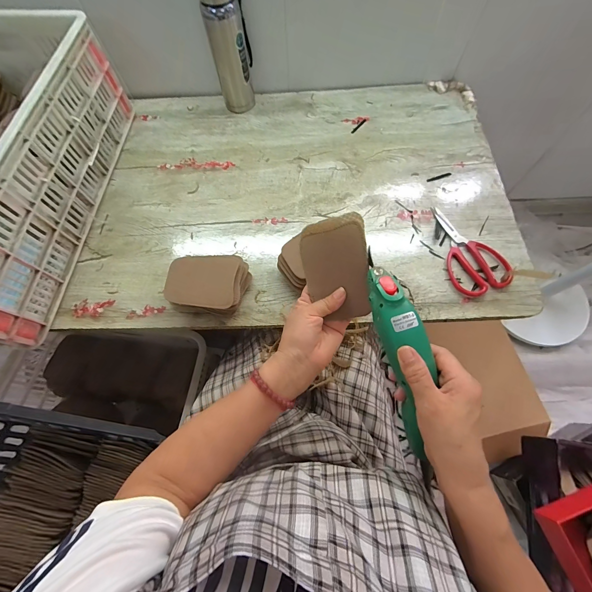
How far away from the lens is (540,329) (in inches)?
40.03

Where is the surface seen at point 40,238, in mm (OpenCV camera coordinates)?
(-430, -97, 477)

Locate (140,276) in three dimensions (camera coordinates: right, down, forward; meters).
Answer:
(-0.293, -0.036, 0.533)

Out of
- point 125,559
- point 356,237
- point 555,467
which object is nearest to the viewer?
point 125,559

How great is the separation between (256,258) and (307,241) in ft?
0.642

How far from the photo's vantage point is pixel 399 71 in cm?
70.8

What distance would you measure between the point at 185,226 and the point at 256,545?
0.537 meters

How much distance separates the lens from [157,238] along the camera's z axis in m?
0.564

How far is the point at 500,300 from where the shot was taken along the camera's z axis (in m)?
0.495

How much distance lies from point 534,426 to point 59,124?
1.313 meters

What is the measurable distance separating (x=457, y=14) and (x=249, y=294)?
752 mm

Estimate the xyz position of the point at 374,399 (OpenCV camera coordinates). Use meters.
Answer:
(0.126, 0.167, 0.455)

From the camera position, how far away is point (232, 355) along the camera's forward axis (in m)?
0.541

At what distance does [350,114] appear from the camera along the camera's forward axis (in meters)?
0.678

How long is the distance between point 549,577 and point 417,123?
1.051 meters

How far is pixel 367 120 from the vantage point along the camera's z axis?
2.196ft

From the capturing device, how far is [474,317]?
0.480m

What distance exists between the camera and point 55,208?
0.503 metres

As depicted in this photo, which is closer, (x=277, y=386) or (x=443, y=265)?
(x=277, y=386)

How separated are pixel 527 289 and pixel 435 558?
45.5cm

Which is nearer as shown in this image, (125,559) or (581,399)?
(125,559)

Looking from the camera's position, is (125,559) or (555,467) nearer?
(125,559)

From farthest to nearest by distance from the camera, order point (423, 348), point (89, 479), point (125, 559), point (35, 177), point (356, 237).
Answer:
point (89, 479) → point (35, 177) → point (356, 237) → point (423, 348) → point (125, 559)
